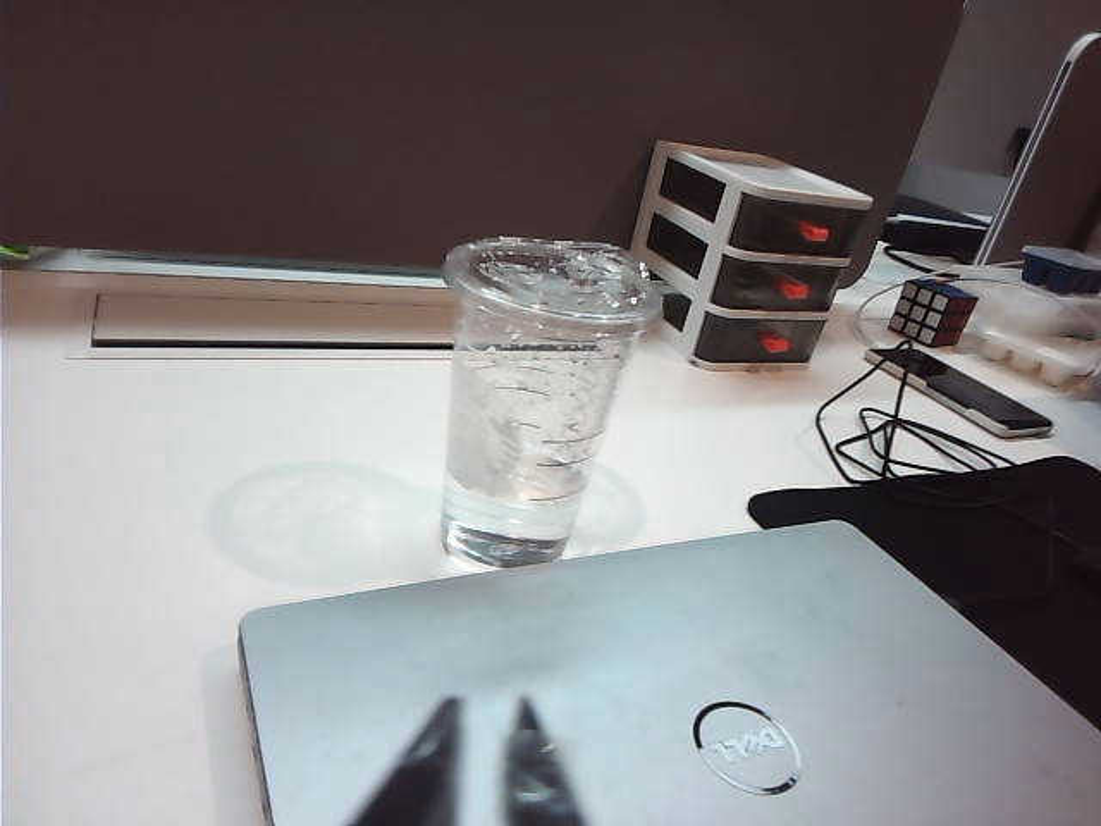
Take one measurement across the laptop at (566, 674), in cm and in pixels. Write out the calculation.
True size ~ 33.6 cm
Edge pixels: (245, 674), (1027, 674)
Size in the image = 1027 - 245 = 782 px
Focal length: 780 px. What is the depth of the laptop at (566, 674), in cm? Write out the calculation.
Distance from the camera = focal length * true size / size in the image = 780 * 33.6 / 782 = 33.5 cm
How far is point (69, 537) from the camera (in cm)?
34.9
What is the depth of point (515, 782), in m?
0.256
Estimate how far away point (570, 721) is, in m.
0.284
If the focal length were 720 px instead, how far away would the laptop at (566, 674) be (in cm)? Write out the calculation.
Distance from the camera = focal length * true size / size in the image = 720 * 33.6 / 782 = 30.9 cm
